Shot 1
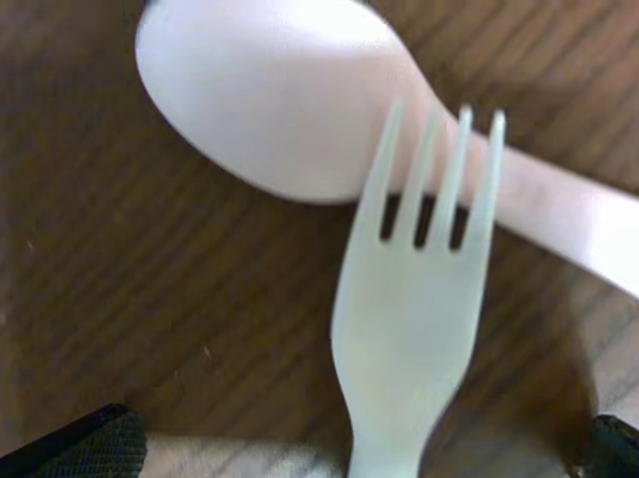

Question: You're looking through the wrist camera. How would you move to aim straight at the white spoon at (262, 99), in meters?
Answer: 0.016 to the left; 0.063 up

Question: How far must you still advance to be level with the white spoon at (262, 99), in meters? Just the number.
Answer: 0.017

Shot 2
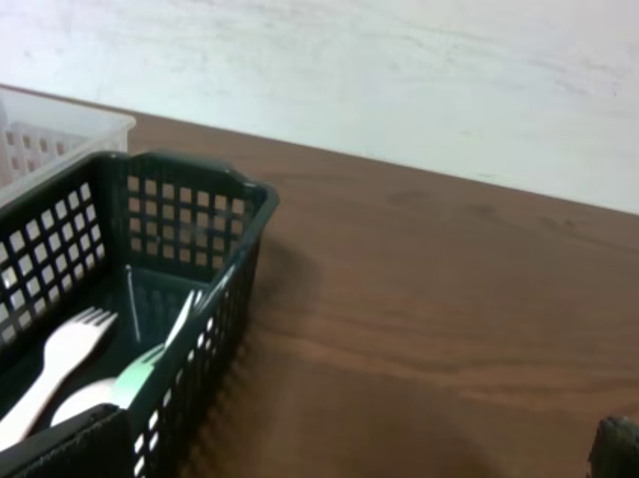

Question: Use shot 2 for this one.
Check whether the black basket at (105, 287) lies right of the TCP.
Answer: No

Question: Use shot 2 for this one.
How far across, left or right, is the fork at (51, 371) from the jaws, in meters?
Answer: 0.168 to the left

